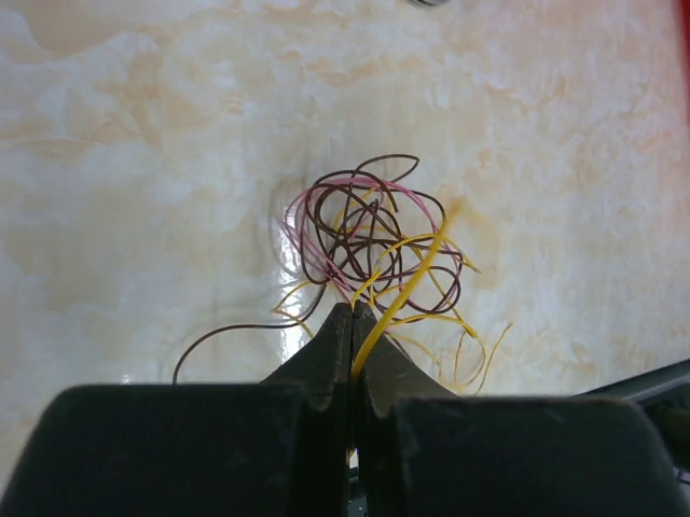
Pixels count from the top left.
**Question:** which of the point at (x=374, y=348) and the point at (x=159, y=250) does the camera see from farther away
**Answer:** point at (x=159, y=250)

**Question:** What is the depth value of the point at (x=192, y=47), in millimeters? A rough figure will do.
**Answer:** 206

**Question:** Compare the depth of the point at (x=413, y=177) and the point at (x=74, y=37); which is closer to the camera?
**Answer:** point at (x=74, y=37)

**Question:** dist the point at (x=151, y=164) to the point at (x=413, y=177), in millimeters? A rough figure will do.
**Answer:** 159

